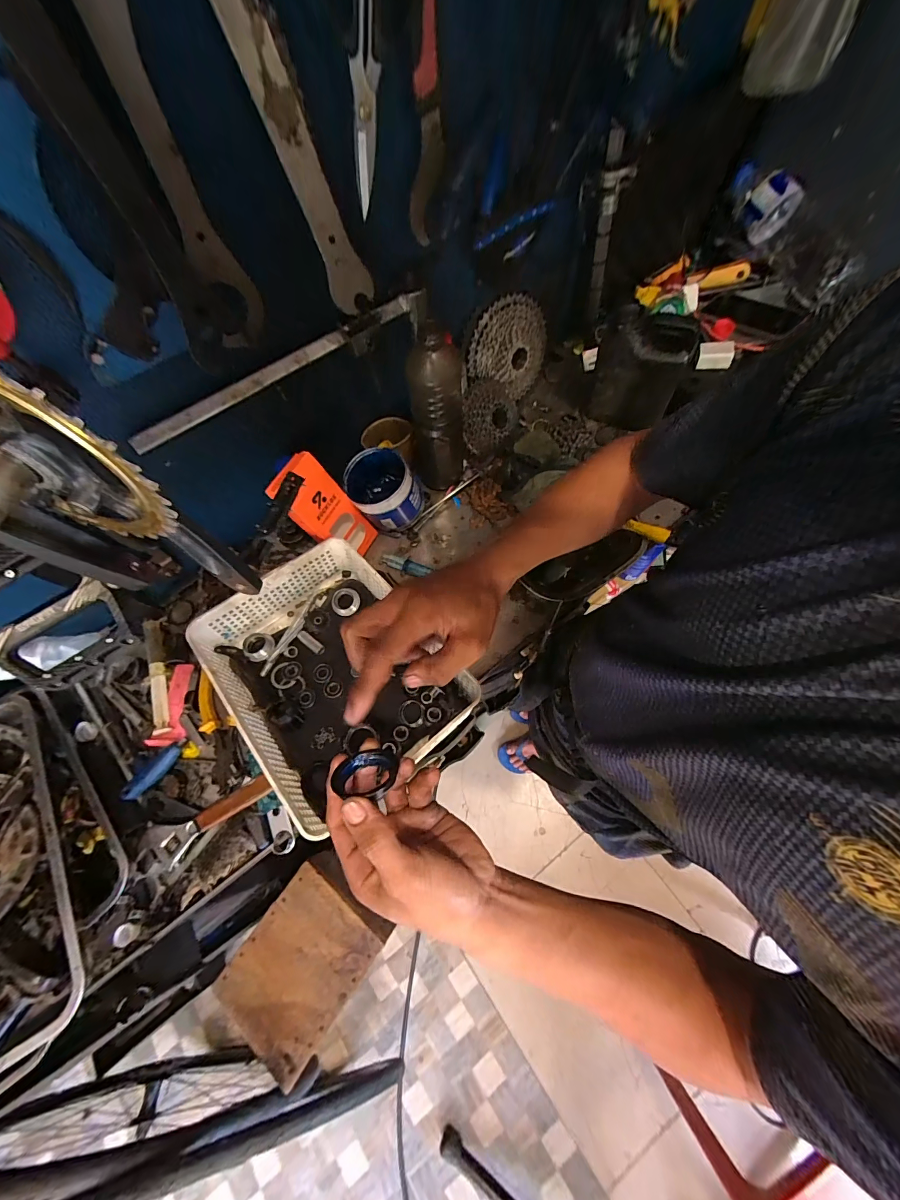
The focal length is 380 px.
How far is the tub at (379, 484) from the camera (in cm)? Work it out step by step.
Endpoints: (356, 455), (413, 524)
Physical size ~ 14.8 cm
Size in the image = sqrt((413 - 356)**2 + (524 - 455)**2) = 89 px
Depth = focal length * physical size / size in the image = 380 * 14.8 / 89 = 63.2 cm
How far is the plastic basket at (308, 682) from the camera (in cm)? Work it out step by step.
Endpoints: (289, 561), (420, 767)
Physical size ~ 33.3 cm
Size in the image = sqrt((420 - 289)**2 + (767 - 561)**2) = 244 px
Depth = focal length * physical size / size in the image = 380 * 33.3 / 244 = 51.9 cm
